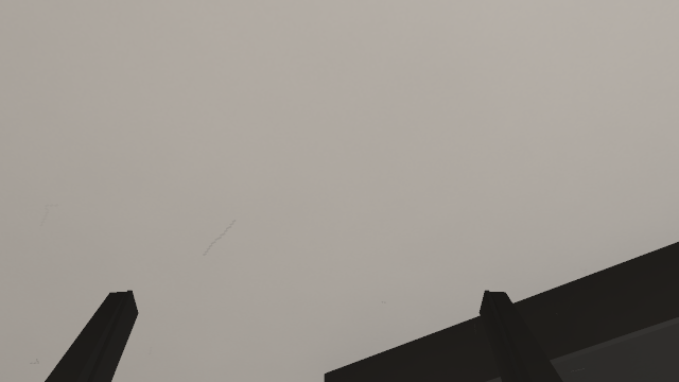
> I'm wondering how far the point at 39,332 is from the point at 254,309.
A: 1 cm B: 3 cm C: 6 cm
C
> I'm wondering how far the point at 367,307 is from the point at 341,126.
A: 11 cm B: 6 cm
B
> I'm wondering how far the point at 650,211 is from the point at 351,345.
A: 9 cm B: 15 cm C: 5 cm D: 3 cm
A
